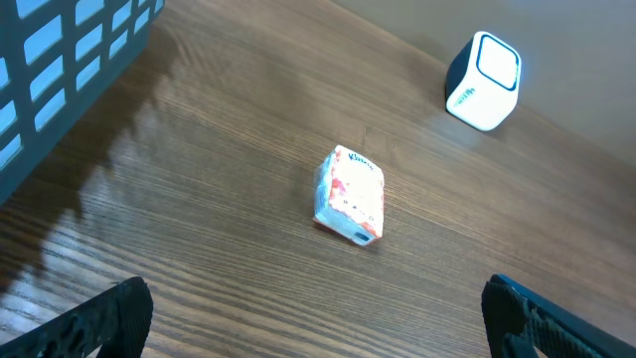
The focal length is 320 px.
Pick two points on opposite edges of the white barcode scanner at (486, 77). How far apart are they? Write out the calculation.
Actual span ≈ 13.9 cm
Edge pixels: (461, 119), (508, 44)
Span in the image = √((508 − 461)² + (119 − 44)²) = 89 px
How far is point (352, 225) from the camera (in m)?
0.246
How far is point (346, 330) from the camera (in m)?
0.224
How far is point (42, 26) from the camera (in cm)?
13.3
